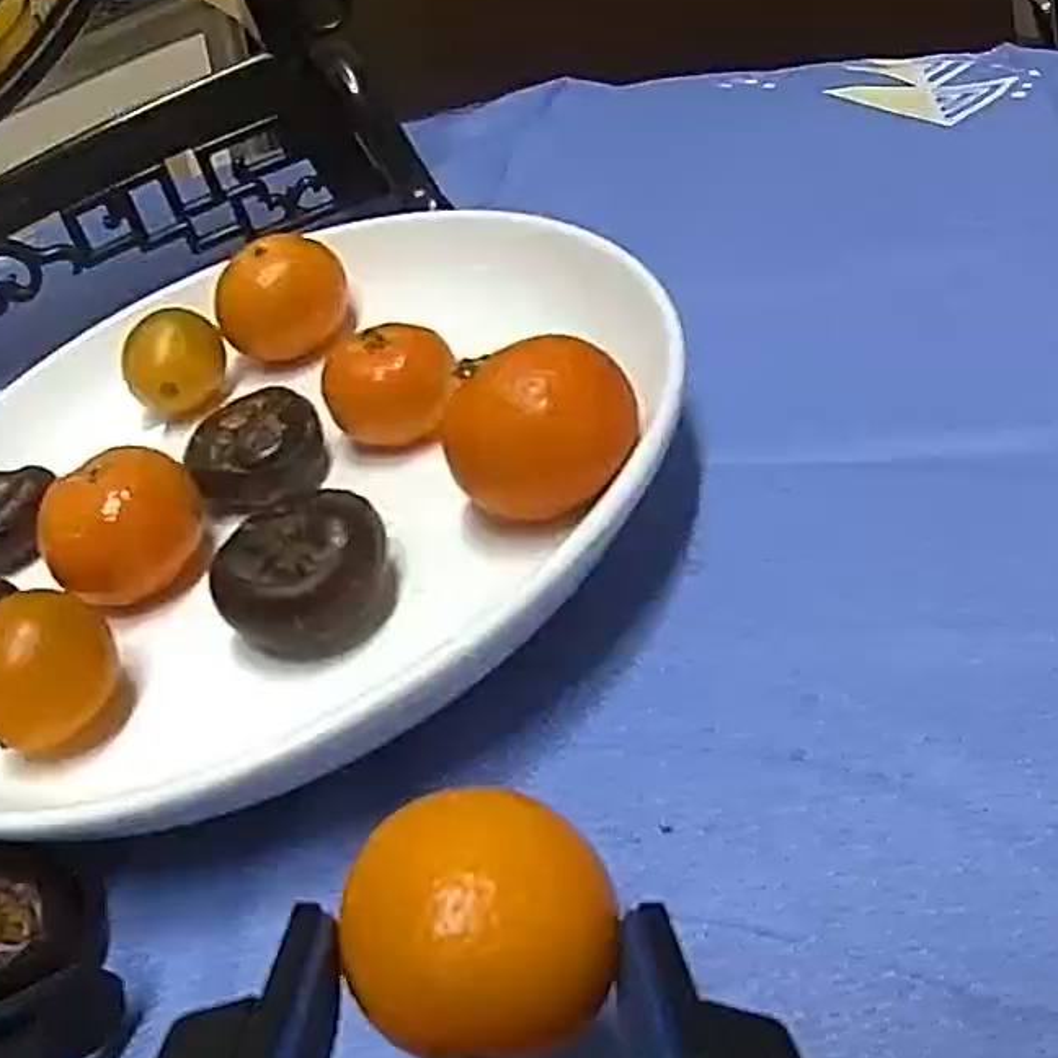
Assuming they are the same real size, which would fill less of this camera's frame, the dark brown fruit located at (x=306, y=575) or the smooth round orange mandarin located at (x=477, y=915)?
the dark brown fruit
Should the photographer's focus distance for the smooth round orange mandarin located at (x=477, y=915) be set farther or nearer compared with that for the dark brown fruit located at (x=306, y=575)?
nearer
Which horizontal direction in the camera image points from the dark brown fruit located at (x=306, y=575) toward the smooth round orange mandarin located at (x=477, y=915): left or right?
right
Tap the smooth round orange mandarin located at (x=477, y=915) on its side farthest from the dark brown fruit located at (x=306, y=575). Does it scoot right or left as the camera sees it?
left
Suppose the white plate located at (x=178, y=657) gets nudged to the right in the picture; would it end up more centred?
yes
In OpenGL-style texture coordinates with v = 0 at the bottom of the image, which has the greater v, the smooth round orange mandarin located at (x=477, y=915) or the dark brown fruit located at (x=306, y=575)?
the dark brown fruit
